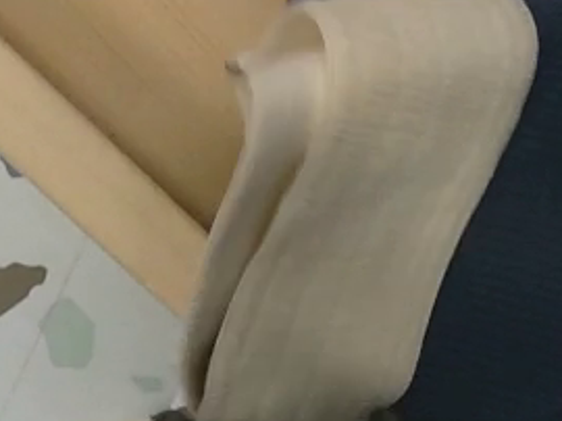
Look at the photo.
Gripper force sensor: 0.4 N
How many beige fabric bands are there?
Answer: There is one beige fabric band.
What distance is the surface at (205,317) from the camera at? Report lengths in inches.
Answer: Approx. 5.2 inches.
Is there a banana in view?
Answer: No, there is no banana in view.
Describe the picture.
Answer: A folded beige fabric band lies beside dark blue material, with pale wooden boards and a white surface with green and brown patches to the left.
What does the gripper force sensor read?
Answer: The gripper force sensor reads 0.4 N.
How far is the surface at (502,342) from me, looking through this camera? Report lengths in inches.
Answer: Approx. 5.5 inches.
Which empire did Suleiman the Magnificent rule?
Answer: Suleiman the Magnificent ruled the Ottoman Empire.
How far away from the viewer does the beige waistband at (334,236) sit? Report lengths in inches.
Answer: Approx. 5.1 inches.
